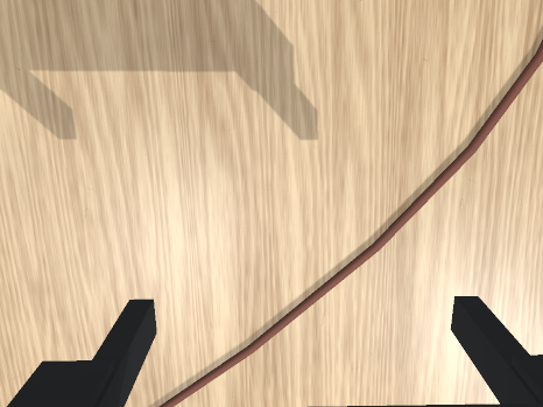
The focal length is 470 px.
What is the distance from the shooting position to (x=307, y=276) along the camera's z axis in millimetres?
252

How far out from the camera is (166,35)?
224 millimetres

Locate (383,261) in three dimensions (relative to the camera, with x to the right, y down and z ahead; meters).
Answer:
(0.061, 0.031, 0.249)

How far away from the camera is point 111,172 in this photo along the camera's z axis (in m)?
0.240

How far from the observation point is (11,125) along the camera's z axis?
23.5 cm

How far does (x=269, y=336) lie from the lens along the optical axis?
25.5cm

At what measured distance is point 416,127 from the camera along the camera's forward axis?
0.762 feet

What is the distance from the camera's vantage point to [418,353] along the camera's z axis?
262mm

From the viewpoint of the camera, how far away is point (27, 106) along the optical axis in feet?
0.764

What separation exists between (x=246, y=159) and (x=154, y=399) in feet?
0.494

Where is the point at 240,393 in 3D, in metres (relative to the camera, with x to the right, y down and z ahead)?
(-0.018, 0.110, 0.270)

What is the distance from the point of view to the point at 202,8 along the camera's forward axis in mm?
221

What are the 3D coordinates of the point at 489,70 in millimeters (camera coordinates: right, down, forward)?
(106, -64, 225)
